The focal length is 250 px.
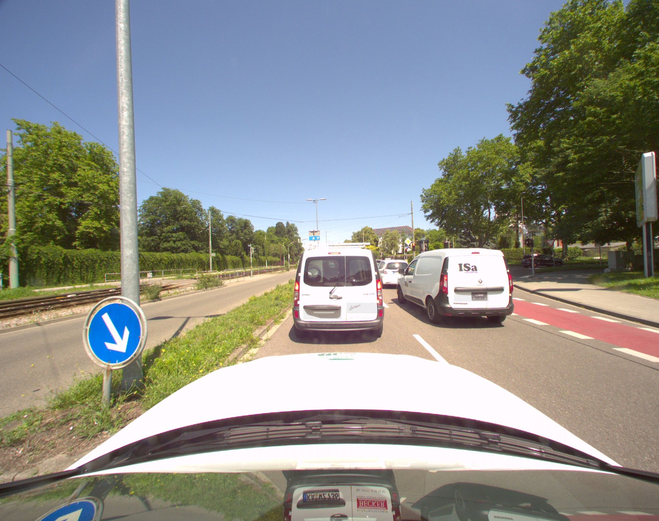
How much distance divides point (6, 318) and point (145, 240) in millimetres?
43216

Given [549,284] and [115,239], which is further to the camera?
[115,239]

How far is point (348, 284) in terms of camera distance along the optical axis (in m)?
4.50

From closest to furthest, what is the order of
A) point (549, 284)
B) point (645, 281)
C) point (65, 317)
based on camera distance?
1. point (65, 317)
2. point (645, 281)
3. point (549, 284)

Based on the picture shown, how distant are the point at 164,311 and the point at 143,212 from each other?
4750 cm

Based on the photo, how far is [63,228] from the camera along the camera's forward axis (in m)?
21.7

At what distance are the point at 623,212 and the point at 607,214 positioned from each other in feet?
6.02

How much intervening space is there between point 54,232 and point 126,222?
5898 millimetres

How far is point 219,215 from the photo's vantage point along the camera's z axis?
4360cm

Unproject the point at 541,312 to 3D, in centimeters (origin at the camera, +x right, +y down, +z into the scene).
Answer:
(579, 146, 688)

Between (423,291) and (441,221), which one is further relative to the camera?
(441,221)

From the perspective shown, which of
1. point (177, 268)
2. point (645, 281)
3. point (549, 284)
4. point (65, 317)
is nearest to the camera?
point (65, 317)

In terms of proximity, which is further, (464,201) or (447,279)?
(464,201)

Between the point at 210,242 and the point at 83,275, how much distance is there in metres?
21.6

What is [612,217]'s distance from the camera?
53.2 ft

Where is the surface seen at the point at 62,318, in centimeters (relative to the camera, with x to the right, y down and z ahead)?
(-808, 173, 733)

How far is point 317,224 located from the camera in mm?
28772

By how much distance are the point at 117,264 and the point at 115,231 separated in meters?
3.70

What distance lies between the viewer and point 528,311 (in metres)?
6.93

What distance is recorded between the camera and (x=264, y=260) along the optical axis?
253ft

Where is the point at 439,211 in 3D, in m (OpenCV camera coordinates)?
(17.28, -7.67, 40.37)

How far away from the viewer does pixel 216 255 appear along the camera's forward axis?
44.1 m

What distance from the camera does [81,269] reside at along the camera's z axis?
21.0m
